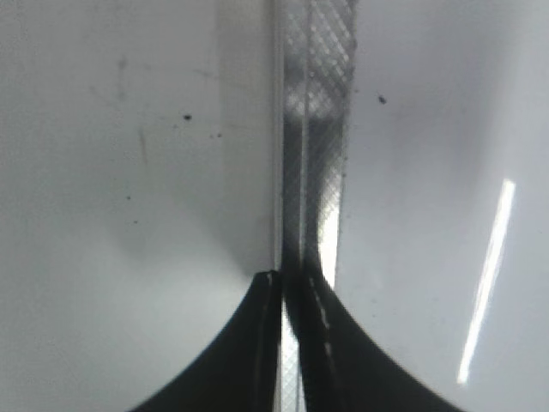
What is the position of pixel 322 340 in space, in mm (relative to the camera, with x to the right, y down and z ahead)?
(9, 29, 82)

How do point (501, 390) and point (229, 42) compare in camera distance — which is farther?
point (501, 390)

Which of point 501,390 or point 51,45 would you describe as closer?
point 51,45

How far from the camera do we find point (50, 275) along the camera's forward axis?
0.11 m

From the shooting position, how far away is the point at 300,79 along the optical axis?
99mm

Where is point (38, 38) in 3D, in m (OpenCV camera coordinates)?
(-0.050, -0.032, 0.089)

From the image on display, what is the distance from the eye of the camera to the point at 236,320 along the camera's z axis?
9.0 cm

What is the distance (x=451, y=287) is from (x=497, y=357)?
37 millimetres

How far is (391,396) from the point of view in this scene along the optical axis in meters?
0.06

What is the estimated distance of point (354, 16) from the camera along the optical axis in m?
0.09

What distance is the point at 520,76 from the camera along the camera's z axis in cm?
10.5

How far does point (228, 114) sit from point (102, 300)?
0.208 feet

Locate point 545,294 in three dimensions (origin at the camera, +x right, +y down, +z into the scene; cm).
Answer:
(8.5, 3.2, 13.4)

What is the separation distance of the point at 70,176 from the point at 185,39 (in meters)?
0.04

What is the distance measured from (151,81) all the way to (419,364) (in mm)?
120

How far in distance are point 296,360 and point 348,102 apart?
0.262 ft

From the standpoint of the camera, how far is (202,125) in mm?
102

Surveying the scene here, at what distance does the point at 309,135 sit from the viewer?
10.4 cm

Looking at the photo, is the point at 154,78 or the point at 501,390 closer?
the point at 154,78

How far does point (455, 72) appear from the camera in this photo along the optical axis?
0.10m

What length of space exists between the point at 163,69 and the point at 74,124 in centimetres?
2.4
